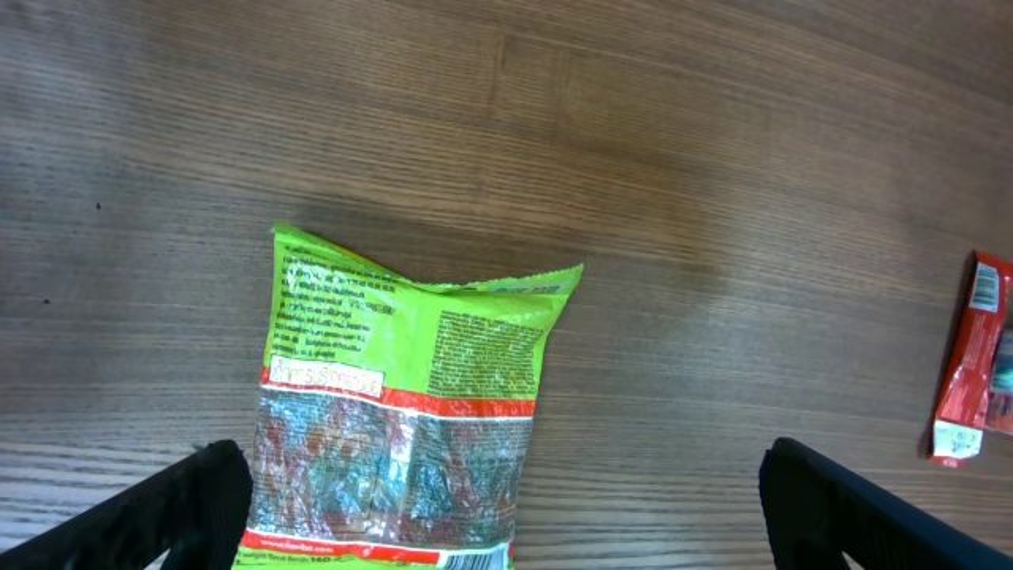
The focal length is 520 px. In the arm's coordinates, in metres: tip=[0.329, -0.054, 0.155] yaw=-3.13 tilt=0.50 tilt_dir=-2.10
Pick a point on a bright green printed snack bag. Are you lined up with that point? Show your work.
Bright green printed snack bag: pixel (402, 358)
Where the gripper would land: (421, 350)
Error right in the image ~ -0.008 m
Error up in the image ~ -0.004 m
Image right, in the arm's axes = (cos(yaw), sin(yaw)) = (cos(-3.13), sin(-3.13)) = (-1.000, -0.012)
Image up, in the arm's axes = (-sin(yaw), cos(yaw)) = (0.012, -1.000)
Move = error right * image right + error up * image up = -0.008 * (-1.000, -0.012) + (-0.004) * (0.012, -1.000) = (0.008, 0.004) m
New position = tip + move = (0.329, -0.054) + (0.008, 0.004) = (0.337, -0.050) m
Distance to move = sqrt(0.008**2 + 0.004**2) = 0.009 m
Lined up (within 0.02 m)? 0.009 < 0.02, so yes
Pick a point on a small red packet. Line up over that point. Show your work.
Small red packet: pixel (958, 421)
Where the gripper would land: (421, 350)
Error right in the image ~ 0.382 m
Error up in the image ~ -0.070 m
Image right, in the arm's axes = (cos(yaw), sin(yaw)) = (cos(-3.13), sin(-3.13)) = (-1.000, -0.012)
Image up, in the arm's axes = (-sin(yaw), cos(yaw)) = (0.012, -1.000)
Move = error right * image right + error up * image up = 0.382 * (-1.000, -0.012) + (-0.070) * (0.012, -1.000) = (-0.383, 0.065) m
New position = tip + move = (0.329, -0.054) + (-0.383, 0.065) = (-0.054, 0.011) m
Distance to move = sqrt((-0.383)**2 + 0.065**2) = 0.388 m
Already lined up (within 0.02 m)? 0.388 >= 0.02, so no
